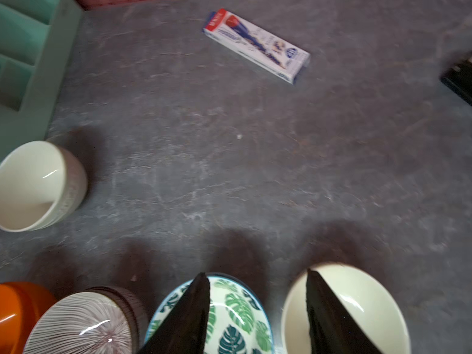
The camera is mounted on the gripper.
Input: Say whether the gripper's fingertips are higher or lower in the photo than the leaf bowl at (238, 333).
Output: higher
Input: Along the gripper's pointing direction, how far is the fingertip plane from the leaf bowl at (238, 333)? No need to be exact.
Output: 7 cm
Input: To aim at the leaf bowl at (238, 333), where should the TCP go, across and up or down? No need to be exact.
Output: left by 2 cm and down by 18 cm
